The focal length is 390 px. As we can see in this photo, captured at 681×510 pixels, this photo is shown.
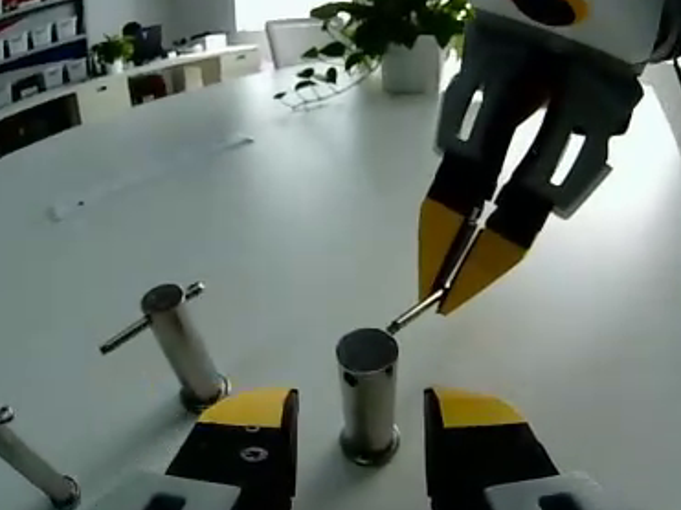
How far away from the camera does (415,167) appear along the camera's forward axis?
1.339ft

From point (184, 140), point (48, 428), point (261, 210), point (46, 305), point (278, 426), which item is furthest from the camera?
point (184, 140)

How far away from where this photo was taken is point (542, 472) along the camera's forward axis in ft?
0.21

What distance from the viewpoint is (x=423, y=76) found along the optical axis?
71.4 centimetres

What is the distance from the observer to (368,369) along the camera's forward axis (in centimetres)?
11.4

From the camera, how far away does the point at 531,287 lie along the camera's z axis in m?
0.23

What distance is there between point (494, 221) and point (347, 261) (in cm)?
13.7

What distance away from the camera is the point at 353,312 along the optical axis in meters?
0.23

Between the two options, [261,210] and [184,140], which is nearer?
[261,210]

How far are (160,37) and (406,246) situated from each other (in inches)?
145.83

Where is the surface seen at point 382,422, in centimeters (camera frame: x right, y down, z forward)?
(1.5, 6.2, 13.4)

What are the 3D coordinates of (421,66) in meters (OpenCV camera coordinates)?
(0.160, -0.372, 0.698)

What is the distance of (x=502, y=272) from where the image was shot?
0.15 m

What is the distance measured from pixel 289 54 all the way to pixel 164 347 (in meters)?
1.59

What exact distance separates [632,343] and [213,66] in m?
3.37

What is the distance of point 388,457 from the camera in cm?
14.8

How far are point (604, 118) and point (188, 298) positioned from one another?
181 millimetres

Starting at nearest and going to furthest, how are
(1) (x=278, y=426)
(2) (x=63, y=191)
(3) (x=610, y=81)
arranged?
(1) (x=278, y=426) → (3) (x=610, y=81) → (2) (x=63, y=191)

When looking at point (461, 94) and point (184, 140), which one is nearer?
point (461, 94)

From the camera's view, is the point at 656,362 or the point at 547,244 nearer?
the point at 656,362

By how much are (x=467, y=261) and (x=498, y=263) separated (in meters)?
0.01

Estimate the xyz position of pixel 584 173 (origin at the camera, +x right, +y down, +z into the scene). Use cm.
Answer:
(9.5, -3.0, 12.7)

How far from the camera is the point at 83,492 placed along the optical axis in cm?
12.4
